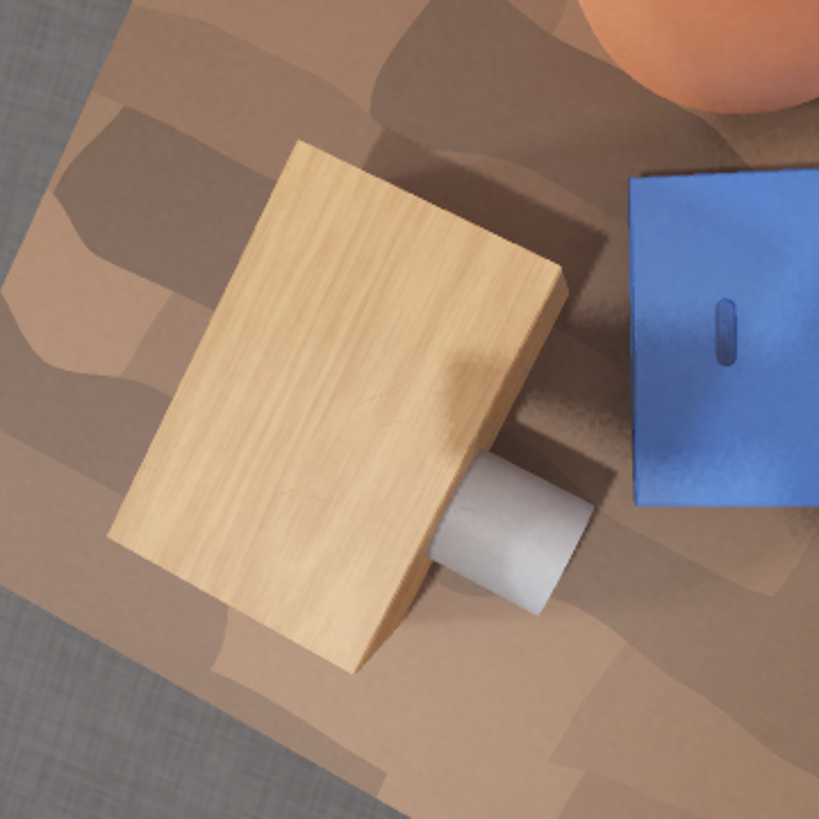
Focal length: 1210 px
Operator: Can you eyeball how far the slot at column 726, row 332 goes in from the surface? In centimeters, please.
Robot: 0.5
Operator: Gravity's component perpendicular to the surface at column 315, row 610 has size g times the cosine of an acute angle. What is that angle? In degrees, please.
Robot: 0
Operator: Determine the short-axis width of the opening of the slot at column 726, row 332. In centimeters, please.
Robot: 0.4
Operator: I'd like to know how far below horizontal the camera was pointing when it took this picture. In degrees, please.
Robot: 81
